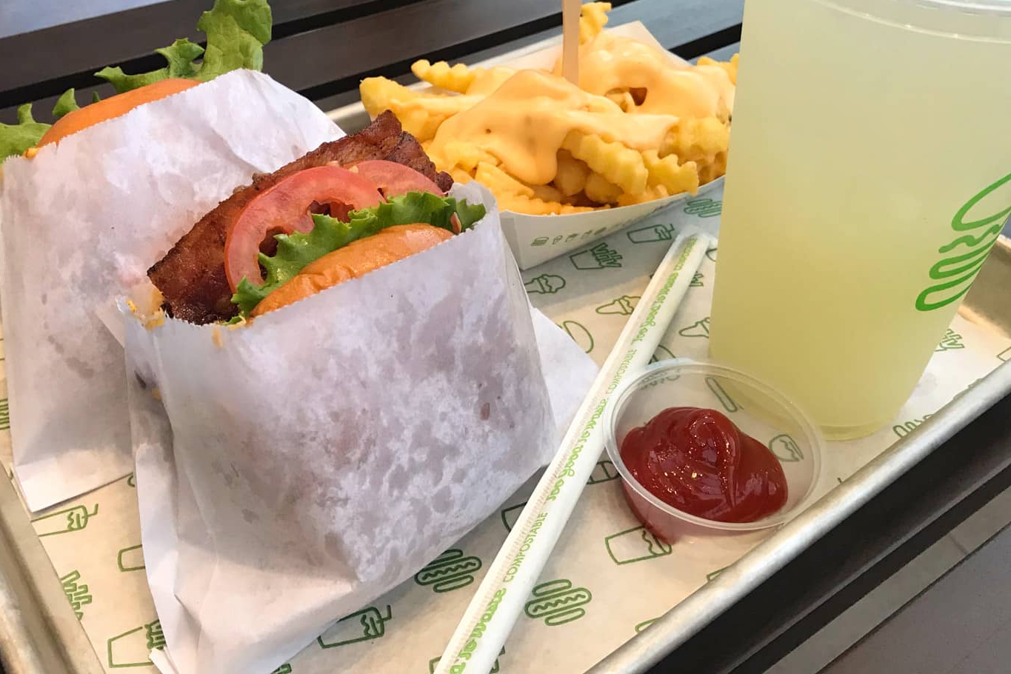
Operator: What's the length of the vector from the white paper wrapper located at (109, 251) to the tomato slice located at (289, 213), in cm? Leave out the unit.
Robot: 7.0
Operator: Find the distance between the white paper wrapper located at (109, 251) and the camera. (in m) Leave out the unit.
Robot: 0.383
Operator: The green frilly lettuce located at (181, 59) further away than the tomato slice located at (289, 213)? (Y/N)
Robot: Y
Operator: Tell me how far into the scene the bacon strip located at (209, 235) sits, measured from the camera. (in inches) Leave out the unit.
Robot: 14.4
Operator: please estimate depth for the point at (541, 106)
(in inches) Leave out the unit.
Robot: 17.5
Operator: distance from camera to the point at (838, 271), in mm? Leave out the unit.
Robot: 351
